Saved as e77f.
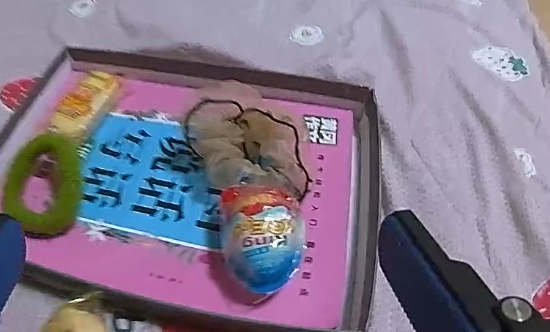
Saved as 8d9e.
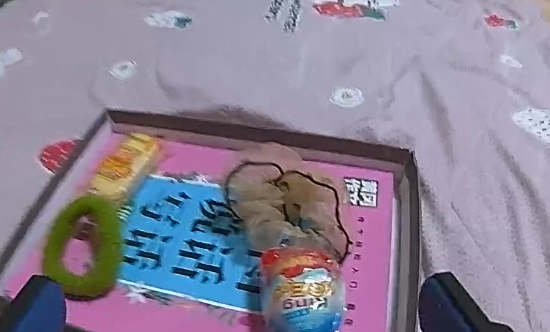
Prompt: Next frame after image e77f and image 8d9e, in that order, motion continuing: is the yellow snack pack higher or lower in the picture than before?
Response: lower

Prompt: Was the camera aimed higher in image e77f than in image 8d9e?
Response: no

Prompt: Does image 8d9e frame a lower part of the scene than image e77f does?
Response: no

